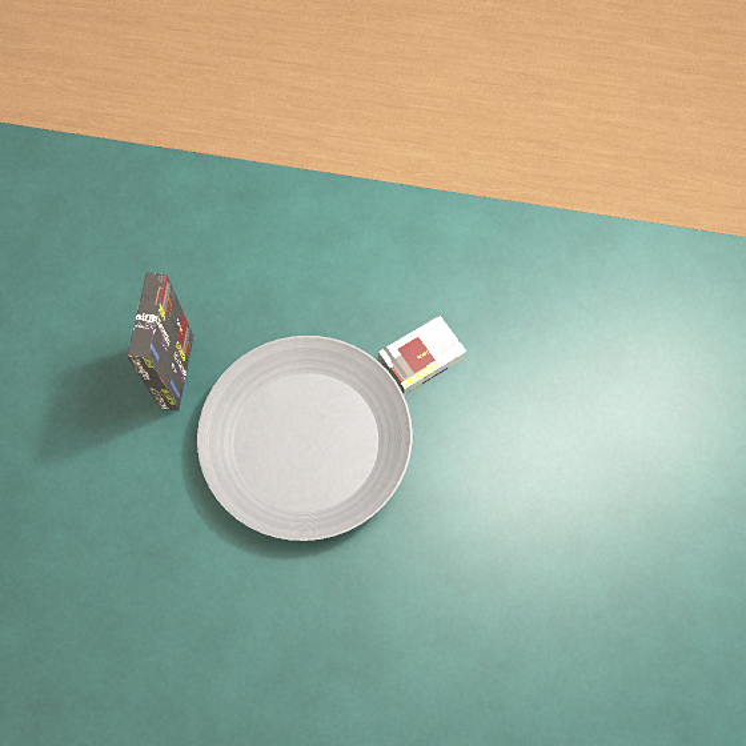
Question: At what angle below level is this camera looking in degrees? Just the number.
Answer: 68

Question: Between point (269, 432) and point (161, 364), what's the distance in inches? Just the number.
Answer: 6

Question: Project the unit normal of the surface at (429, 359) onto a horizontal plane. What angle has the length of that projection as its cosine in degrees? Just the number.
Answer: 90

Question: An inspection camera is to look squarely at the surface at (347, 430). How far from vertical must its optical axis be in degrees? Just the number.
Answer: 0

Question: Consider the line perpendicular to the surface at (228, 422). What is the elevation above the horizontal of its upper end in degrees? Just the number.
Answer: 56

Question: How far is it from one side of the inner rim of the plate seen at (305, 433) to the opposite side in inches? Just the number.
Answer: 9

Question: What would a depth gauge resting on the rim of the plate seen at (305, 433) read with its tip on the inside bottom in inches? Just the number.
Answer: 1

